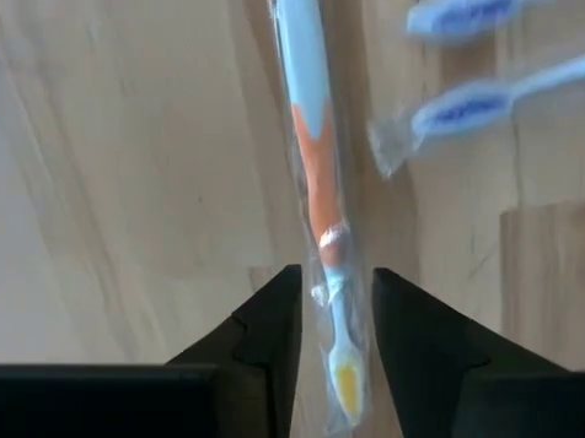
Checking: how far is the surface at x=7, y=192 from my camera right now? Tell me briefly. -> Close to 15.6 centimeters.
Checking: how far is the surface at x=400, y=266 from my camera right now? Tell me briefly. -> Close to 15.9 centimeters.
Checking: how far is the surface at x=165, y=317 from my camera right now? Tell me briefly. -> Close to 16.9 centimeters.
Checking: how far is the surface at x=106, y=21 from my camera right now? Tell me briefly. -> Close to 13.9 centimeters.
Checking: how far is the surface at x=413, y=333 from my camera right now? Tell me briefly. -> Close to 7.7 centimeters.
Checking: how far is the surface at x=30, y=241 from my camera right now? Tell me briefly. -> Close to 16.1 centimeters.
